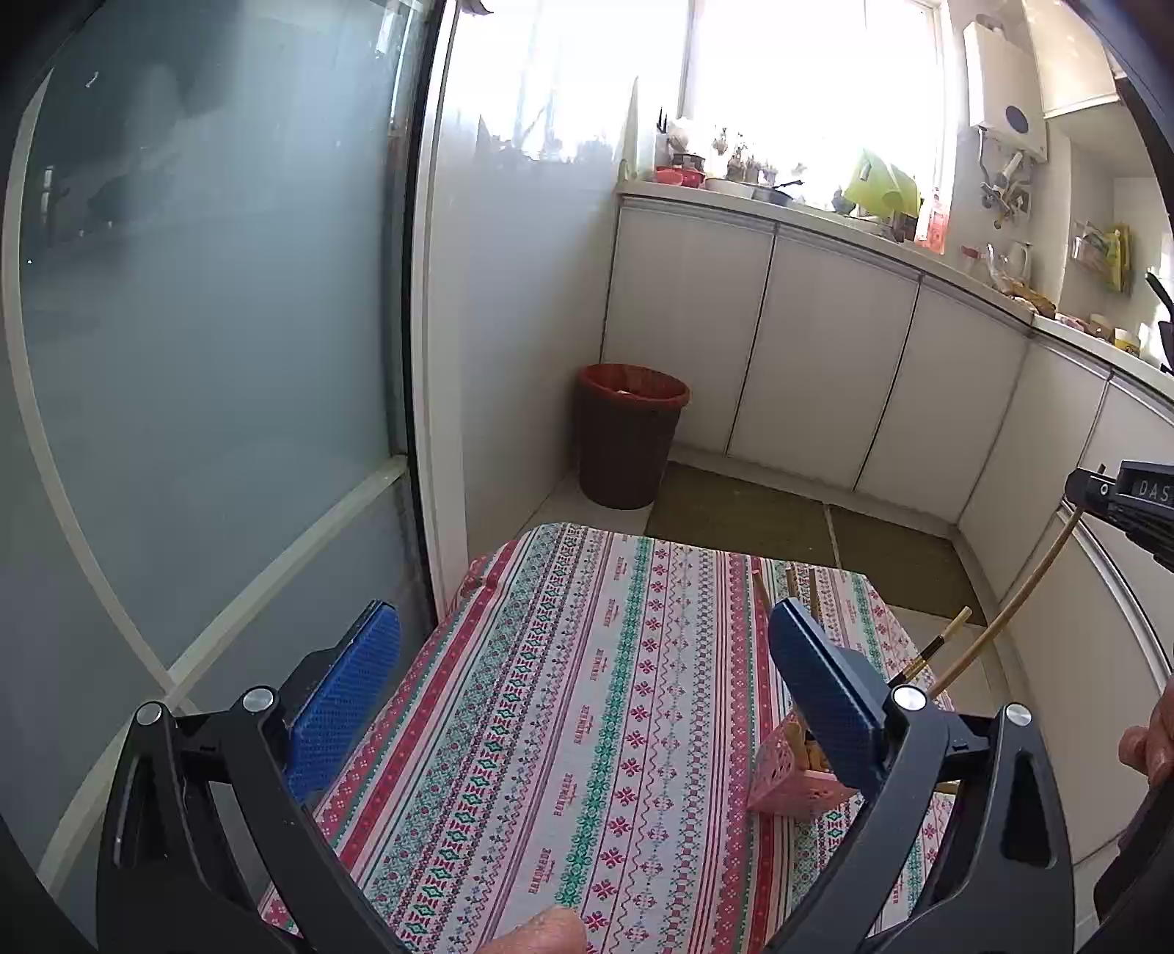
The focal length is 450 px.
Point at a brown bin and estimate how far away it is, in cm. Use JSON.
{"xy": [629, 441], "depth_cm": 100.6}
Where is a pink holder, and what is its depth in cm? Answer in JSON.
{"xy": [797, 782], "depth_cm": 24.3}
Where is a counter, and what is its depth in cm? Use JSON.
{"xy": [844, 225], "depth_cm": 82.9}
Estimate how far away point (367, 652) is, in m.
0.089
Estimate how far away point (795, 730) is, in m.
0.265
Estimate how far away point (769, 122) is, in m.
1.184
